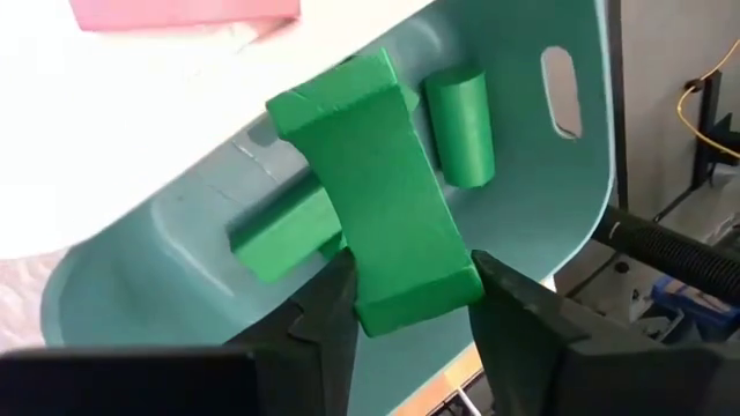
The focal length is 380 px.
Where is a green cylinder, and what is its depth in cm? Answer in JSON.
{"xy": [459, 125], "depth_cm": 20.3}
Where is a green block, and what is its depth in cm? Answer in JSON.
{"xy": [376, 184], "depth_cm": 9.2}
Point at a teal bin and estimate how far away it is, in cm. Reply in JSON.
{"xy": [544, 198], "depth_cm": 20.6}
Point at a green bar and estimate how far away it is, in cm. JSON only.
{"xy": [278, 236], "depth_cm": 19.0}
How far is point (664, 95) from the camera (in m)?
1.76
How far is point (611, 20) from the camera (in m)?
1.42
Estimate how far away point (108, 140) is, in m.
0.15
